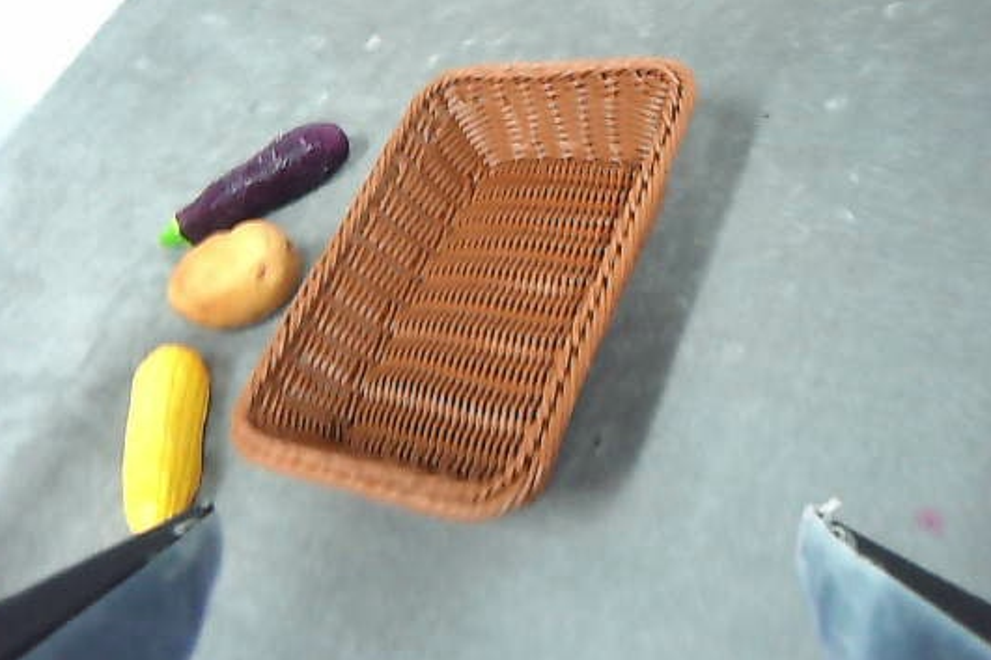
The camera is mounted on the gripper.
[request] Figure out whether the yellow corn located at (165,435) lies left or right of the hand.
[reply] Left
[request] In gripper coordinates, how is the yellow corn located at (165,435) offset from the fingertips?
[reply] Left 21.9 centimetres, down 15.2 centimetres and forward 34.5 centimetres
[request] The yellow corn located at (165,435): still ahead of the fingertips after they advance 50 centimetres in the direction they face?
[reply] Nope
